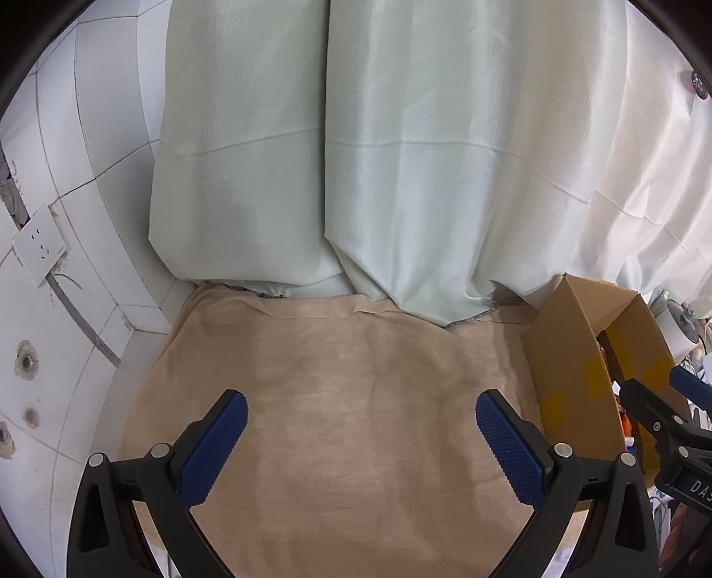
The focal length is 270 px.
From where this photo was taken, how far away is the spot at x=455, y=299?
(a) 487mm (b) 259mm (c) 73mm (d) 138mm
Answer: (a) 487mm
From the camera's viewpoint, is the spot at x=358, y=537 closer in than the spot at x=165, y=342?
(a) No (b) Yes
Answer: (b) Yes
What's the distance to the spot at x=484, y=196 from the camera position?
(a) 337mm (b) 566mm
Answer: (a) 337mm
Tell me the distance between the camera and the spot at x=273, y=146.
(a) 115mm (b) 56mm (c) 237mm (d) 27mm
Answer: (c) 237mm
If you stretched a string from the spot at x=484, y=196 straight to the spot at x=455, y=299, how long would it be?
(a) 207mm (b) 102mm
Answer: (a) 207mm
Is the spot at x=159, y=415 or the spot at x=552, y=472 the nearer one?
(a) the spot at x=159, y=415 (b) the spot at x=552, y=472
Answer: (b) the spot at x=552, y=472
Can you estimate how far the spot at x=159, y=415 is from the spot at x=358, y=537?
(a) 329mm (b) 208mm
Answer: (a) 329mm
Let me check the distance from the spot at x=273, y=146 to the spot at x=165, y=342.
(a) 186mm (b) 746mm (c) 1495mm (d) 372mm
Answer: (d) 372mm
